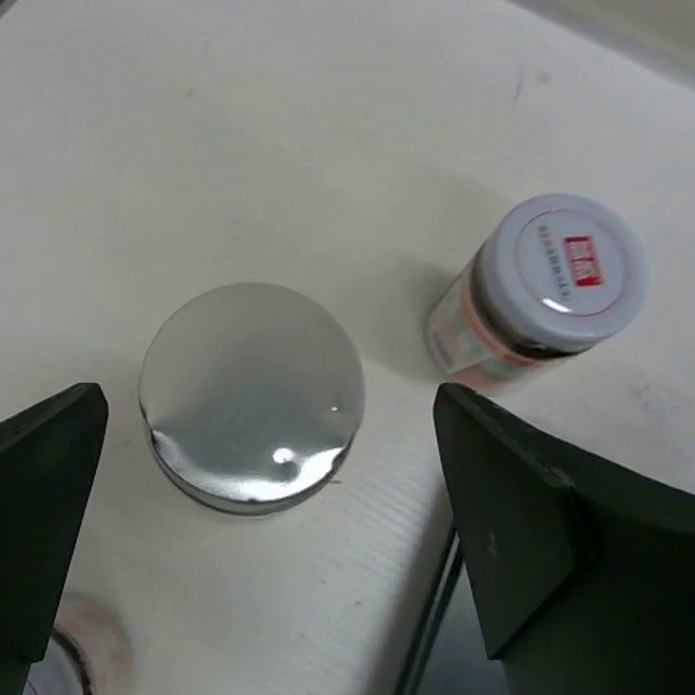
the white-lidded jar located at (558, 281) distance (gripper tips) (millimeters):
140
